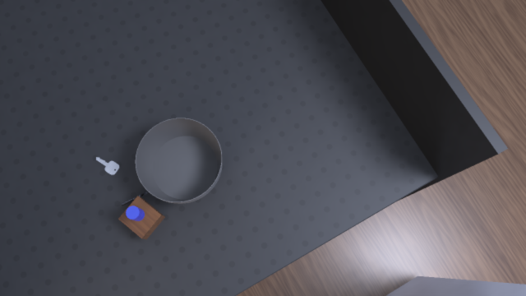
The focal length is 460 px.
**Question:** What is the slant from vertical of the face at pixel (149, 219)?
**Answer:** approx. 88°

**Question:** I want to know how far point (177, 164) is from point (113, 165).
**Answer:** approx. 14 cm

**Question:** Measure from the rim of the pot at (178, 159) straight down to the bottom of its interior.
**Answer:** approx. 8 cm

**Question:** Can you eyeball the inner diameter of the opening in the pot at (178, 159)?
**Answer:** approx. 18 cm

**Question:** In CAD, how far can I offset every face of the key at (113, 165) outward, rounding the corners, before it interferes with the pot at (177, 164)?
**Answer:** approx. 7 cm

